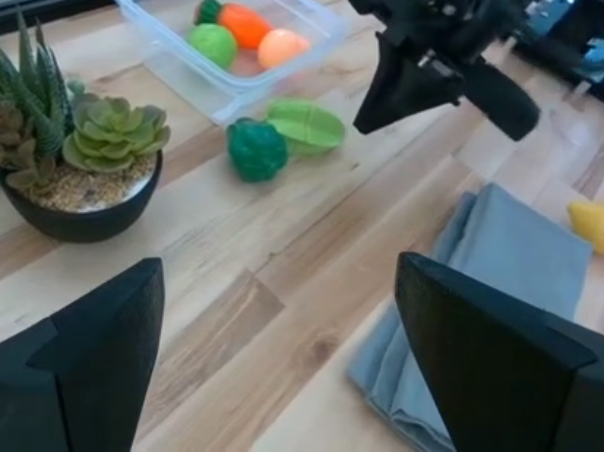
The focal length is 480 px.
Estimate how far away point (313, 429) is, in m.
0.28
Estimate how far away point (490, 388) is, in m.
0.07
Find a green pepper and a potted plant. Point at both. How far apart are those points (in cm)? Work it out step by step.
Green pepper: pixel (256, 147), depth: about 37.0 cm
Potted plant: pixel (72, 145), depth: about 28.2 cm
Difference across the image: about 11.4 cm
Depth difference = 37.0 - 28.2 = 8.8 cm
Straight-line distance = sqrt(difference across the image^2 + depth difference^2) = sqrt(11.4^2 + 8.8^2) = 14.4 cm
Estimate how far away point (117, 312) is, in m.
0.08
